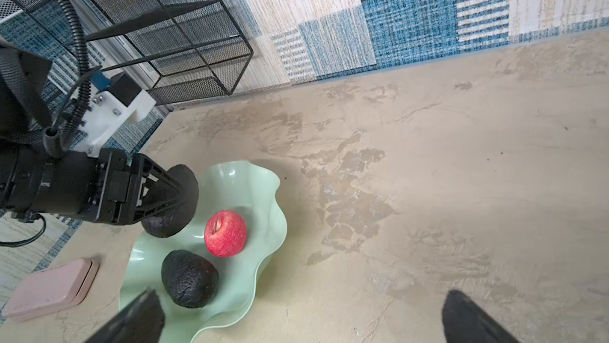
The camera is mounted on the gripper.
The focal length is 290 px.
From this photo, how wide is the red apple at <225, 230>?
To fit around the red apple at <225, 230>, the fingers should spread 5 cm.
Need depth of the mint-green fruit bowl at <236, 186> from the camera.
The picture puts the mint-green fruit bowl at <236, 186> at a depth of 42 cm.
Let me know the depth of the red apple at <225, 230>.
The picture puts the red apple at <225, 230> at a depth of 36 cm.
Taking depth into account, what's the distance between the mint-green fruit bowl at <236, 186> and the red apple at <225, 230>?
The distance of the mint-green fruit bowl at <236, 186> from the red apple at <225, 230> is about 8 cm.
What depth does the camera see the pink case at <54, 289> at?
The depth of the pink case at <54, 289> is 46 cm.
